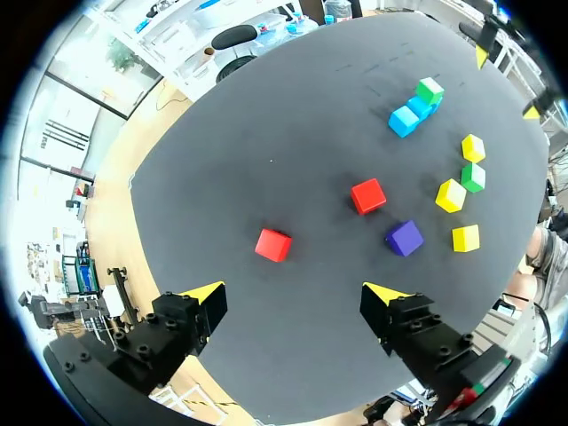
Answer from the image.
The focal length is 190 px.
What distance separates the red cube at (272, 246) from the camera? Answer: 209 mm
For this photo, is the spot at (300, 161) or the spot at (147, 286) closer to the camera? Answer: the spot at (300, 161)
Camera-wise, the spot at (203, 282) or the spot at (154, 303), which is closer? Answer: the spot at (154, 303)
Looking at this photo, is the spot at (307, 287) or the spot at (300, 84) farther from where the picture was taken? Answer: the spot at (300, 84)
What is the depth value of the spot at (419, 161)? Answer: 207 mm
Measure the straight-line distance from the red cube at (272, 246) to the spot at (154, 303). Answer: 152 mm
